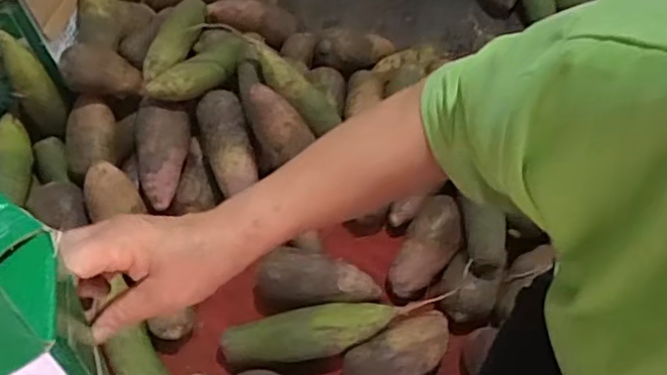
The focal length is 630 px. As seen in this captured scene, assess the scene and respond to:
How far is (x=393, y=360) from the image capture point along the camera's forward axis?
788mm

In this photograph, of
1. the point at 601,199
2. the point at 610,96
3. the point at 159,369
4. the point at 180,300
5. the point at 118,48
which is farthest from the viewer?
the point at 118,48

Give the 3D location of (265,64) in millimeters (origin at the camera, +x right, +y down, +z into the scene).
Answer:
(-96, -175, 898)

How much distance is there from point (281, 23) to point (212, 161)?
321mm

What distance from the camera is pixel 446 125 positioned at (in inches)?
16.21

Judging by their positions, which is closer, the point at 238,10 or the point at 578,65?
the point at 578,65

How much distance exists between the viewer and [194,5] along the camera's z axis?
1032 millimetres

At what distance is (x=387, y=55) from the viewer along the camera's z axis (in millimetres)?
1075

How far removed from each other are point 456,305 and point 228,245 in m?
0.50

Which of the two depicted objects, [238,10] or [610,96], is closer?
[610,96]

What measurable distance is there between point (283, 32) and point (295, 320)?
0.51 metres

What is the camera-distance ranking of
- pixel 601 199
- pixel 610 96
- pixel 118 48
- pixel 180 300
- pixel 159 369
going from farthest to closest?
pixel 118 48 > pixel 159 369 > pixel 180 300 > pixel 601 199 > pixel 610 96

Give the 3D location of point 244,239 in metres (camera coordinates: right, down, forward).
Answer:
(-0.058, 0.034, 0.414)

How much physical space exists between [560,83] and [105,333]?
0.31 metres

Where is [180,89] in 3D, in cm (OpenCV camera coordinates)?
(-21.7, -13.9, 89.7)

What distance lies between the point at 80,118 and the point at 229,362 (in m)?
0.41

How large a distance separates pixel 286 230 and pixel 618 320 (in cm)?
21.2

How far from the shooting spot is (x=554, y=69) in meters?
0.29

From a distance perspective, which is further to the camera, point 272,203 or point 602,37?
point 272,203

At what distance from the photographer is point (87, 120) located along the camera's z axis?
2.986 feet

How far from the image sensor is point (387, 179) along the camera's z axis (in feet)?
1.44

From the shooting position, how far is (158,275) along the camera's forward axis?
0.39 meters

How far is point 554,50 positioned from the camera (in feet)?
0.98
